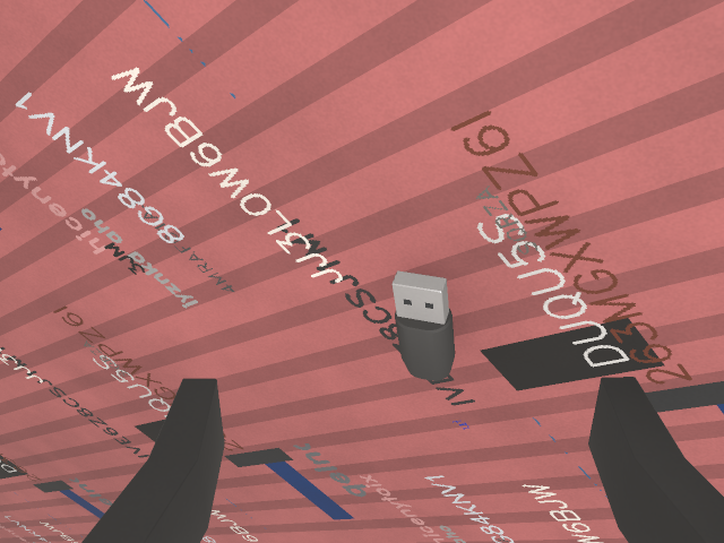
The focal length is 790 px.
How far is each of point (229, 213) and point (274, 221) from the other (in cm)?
1.2

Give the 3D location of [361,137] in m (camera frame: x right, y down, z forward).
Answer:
(0.000, -0.028, 0.164)

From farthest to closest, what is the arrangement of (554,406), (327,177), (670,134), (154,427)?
(154,427), (554,406), (327,177), (670,134)

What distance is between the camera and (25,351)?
11.67 inches

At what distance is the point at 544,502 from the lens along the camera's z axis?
25.3 centimetres

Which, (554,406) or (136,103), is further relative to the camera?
(554,406)

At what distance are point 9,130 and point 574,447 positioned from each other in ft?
0.569

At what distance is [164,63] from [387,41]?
2.01 inches

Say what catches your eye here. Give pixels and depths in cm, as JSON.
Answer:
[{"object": "USB stick", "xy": [424, 325], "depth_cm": 19.0}]

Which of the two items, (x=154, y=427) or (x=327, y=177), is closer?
(x=327, y=177)

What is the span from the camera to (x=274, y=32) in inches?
5.96

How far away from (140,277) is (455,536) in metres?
0.151

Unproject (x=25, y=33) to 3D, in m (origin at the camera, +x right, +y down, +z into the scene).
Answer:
(-0.074, -0.052, 0.173)

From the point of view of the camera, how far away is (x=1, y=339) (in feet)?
0.971

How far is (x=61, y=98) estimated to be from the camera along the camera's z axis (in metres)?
0.185

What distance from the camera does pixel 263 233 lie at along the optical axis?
19.8 centimetres

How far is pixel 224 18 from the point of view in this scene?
15.3 cm

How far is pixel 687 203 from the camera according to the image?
0.150m
